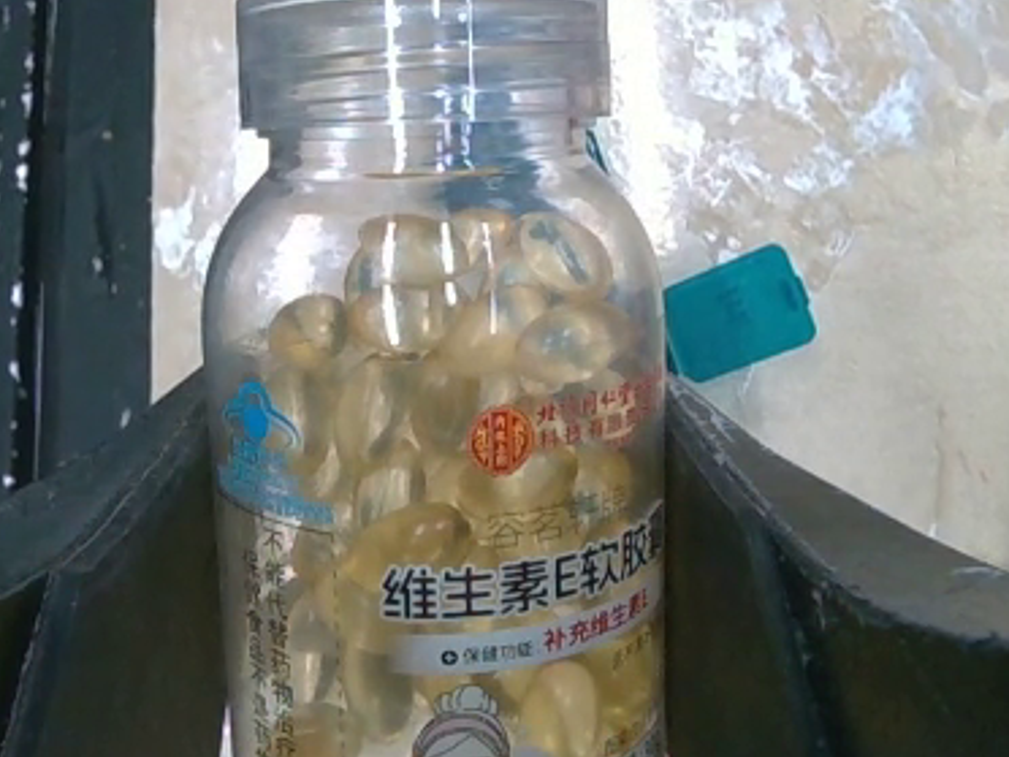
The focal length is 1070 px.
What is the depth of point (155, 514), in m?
0.094
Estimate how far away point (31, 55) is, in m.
0.359
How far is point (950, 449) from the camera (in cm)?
30.9
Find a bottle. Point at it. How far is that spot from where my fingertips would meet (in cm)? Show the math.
Where the fingertips would meet: pixel (445, 386), depth ~ 14.9 cm
Bottle: pixel (438, 294), depth ~ 9.9 cm
Forward = object depth - fingertip depth = 9.9 - 14.9 = -5.0 cm
Right of the fingertips ~ 0.0 cm
Down from the fingertips ~ -1.5 cm
Total distance = sqrt(forward**2 + right**2 + down**2) = sqrt((-5.0)**2 + 0.0**2 + (-1.5)**2) = 5.2 cm
